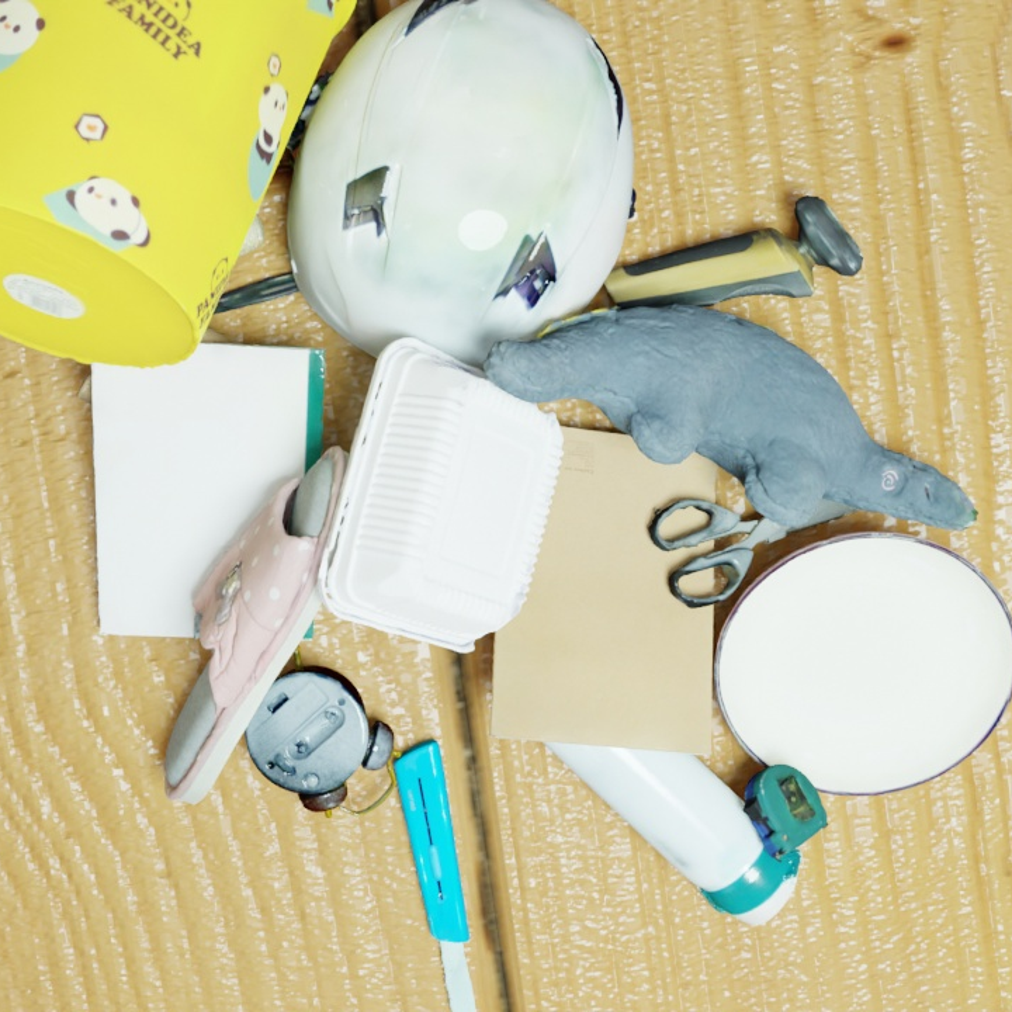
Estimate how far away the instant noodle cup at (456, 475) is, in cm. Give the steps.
Opposite edges: (480, 376), (407, 637)
Actual span across the line of sight ≈ 16.3 cm
Span in pixels = √((480 − 407)² + (637 − 376)²) = 271 px
Focal length ≈ 1290 px
Distance from the camera = focal length × actual span / span in pixels = 1290 × 16.3 / 271 = 77.6 cm
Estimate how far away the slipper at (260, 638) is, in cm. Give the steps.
Opposite edges: (345, 461), (165, 756)
Actual span across the line of sight ≈ 22.3 cm
Span in pixels = √((345 − 165)² + (756 − 461)²) = 346 px
Distance from the camera = focal length × actual span / span in pixels = 1290 × 22.3 / 346 = 83.1 cm
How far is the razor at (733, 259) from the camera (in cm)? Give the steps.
Opposite edges: (617, 305), (839, 221)
Actual span across the line of sight ≈ 15.9 cm
Span in pixels = √((839 − 617)² + (305 − 221)²) = 237 px
Distance from the camera = focal length × actual span / span in pixels = 1290 × 15.9 / 237 = 86.5 cm
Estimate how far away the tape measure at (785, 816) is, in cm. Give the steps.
Opposite edges: (764, 769), (803, 843)
Actual span across the line of sight ≈ 5.5 cm
Span in pixels = √((803 − 764)² + (843 − 769)²) = 84 px
Distance from the camera = focal length × actual span / span in pixels = 1290 × 5.5 / 84 = 84.5 cm
